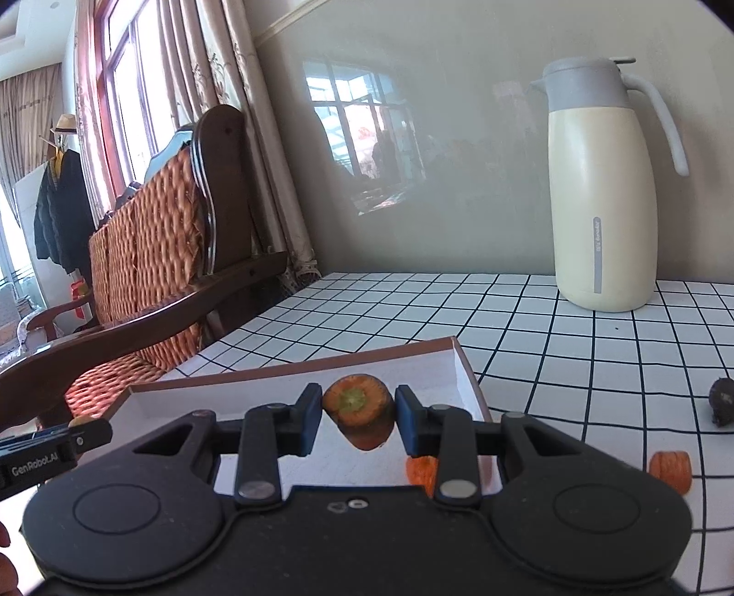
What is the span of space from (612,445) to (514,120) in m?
0.42

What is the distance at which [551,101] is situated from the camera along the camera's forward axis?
26.9 cm

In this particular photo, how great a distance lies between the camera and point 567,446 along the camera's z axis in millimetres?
66

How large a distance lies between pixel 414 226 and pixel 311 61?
38.5cm

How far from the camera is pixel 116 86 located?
1.28 metres

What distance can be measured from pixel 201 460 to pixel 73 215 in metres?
2.38

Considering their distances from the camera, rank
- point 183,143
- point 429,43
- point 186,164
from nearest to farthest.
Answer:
point 429,43 → point 186,164 → point 183,143

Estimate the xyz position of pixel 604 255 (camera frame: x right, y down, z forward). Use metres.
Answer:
(0.247, -0.056, 0.276)

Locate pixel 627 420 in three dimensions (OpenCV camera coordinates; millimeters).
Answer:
(189, 77, 176)

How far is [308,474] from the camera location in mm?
217

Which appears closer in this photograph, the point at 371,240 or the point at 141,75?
the point at 371,240

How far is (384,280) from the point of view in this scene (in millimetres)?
562

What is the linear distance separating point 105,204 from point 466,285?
192.1 cm

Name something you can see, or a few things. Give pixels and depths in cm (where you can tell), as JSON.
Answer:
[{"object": "jug", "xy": [601, 184], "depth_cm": 25.4}, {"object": "checked worktop", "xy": [574, 349], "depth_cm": 26.9}, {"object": "carrot chunk", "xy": [360, 411], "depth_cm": 12.3}, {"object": "dark fruit", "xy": [724, 401]}]

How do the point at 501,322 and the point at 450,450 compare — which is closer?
the point at 450,450

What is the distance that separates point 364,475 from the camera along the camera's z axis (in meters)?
0.21

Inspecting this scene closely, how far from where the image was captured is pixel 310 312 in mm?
508

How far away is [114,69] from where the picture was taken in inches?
48.78
